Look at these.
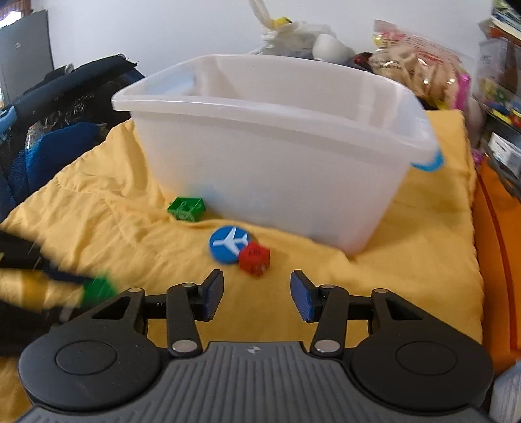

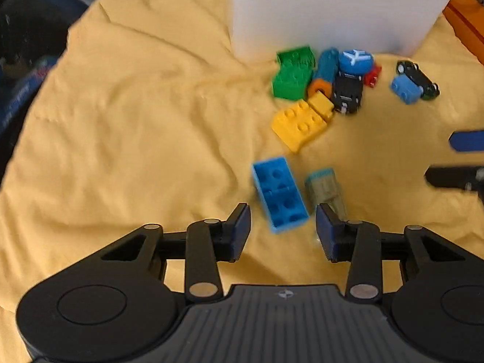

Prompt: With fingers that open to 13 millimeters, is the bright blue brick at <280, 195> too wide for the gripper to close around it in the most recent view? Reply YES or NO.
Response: YES

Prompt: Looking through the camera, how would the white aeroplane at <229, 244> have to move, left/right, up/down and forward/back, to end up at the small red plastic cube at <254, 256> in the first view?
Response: Right by 22 millimeters, down by 8 millimeters, back by 18 millimeters

